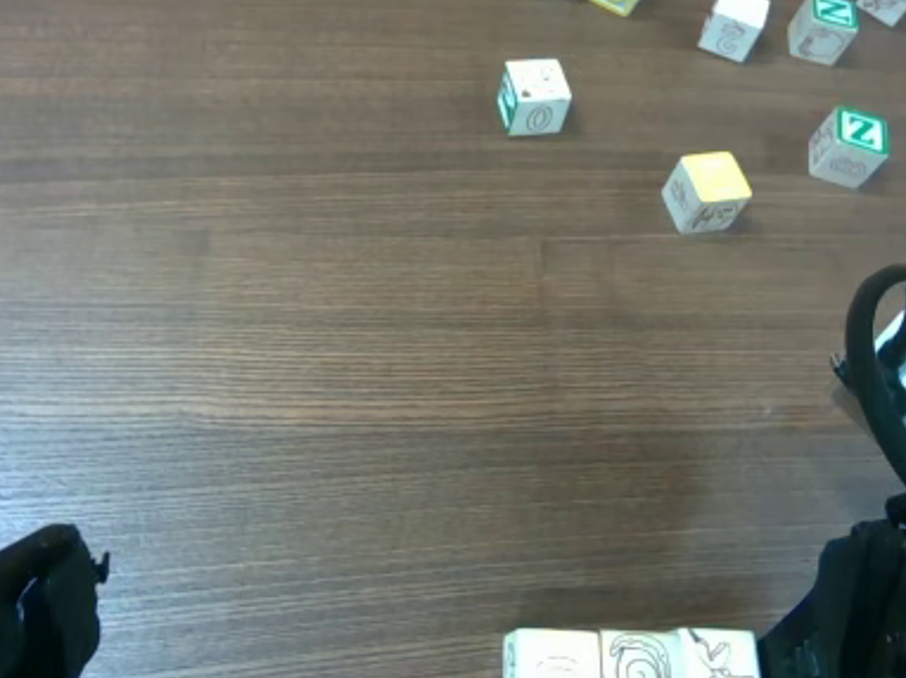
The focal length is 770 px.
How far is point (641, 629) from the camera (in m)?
0.307
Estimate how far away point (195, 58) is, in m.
0.425
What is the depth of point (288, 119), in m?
0.412
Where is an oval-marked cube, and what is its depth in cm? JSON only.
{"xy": [850, 141], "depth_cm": 42.3}
